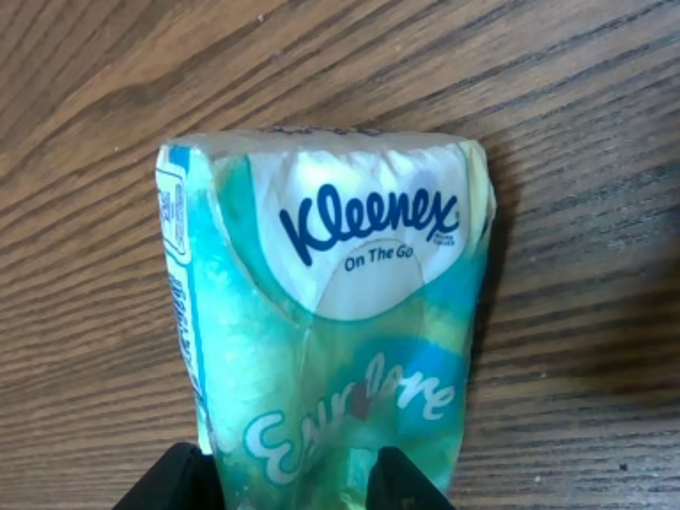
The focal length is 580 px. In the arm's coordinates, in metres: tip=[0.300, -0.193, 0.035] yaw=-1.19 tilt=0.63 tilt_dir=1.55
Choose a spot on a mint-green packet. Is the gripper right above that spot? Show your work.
Mint-green packet: pixel (328, 220)
Going straight down, the gripper lands at: (279, 475)
Offset right in the image: about 0.010 m
Offset up in the image: about 0.043 m
Image right, in the arm's axes = (cos(yaw), sin(yaw)) = (cos(-1.19), sin(-1.19)) = (0.372, -0.928)
Image up, in the arm's axes = (-sin(yaw), cos(yaw)) = (0.928, 0.372)
Move = offset right * image right + offset up * image up = 0.010 * (0.372, -0.928) + 0.043 * (0.928, 0.372) = (0.044, 0.007) m
Goal = tip + move = (0.300, -0.193) + (0.044, 0.007) = (0.344, -0.186) m
Length of the move = sqrt(0.044^2 + 0.007^2) = 0.045 m
Lined up (within 0.02 m)? 0.045 >= 0.02, so no
